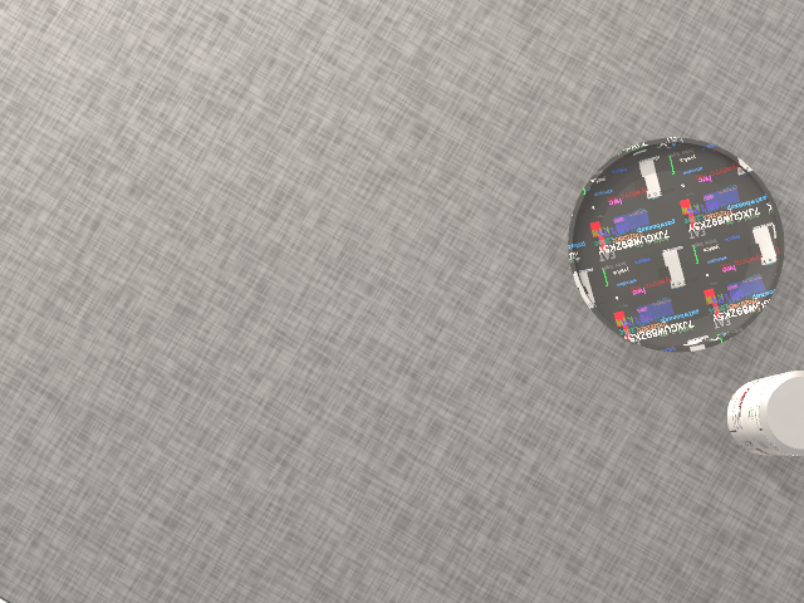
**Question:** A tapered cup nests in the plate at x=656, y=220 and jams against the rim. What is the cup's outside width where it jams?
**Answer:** Approximately 146 mm.

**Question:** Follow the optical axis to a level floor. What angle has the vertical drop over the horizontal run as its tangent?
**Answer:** Approximately 84°.

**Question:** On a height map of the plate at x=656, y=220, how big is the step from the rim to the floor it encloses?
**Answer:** Approximately 11 mm.

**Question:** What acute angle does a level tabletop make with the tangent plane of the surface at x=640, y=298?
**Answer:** Approximately 0°.

